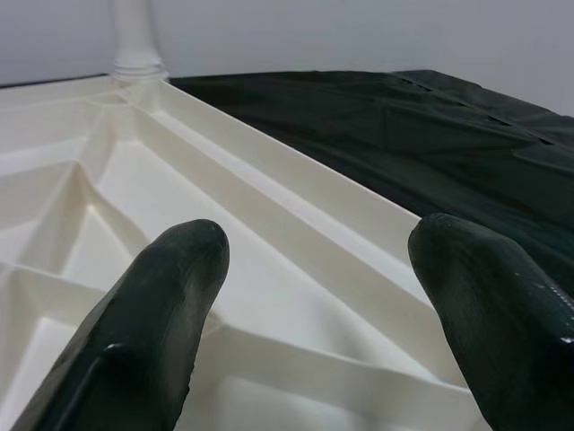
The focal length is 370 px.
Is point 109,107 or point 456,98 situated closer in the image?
point 109,107

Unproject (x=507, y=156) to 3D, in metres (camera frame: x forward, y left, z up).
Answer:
(0.335, -0.199, 0.051)

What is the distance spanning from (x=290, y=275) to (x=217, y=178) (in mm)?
90

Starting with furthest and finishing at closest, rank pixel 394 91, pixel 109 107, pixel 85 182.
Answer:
pixel 394 91 → pixel 109 107 → pixel 85 182

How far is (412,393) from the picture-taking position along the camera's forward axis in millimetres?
131

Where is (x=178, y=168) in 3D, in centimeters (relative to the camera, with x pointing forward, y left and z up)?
(25.9, 8.0, 3.1)

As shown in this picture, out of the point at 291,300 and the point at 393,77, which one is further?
the point at 393,77

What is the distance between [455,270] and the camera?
78 mm

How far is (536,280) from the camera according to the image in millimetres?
62

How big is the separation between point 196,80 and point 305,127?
0.168m

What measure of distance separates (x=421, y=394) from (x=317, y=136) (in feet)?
0.800

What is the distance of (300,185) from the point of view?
0.776ft

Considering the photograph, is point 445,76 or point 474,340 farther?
point 445,76

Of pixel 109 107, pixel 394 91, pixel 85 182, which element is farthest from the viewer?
pixel 394 91

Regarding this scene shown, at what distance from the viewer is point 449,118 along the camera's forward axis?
0.410m

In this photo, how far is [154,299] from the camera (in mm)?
62

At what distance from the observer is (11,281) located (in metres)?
0.151

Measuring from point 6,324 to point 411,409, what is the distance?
15.8 cm

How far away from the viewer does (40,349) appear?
14.0 cm

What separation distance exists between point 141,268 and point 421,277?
69mm

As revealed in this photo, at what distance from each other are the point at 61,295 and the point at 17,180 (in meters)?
0.101

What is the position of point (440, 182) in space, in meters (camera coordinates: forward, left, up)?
(0.284, -0.116, 0.023)

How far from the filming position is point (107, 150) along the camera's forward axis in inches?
10.57
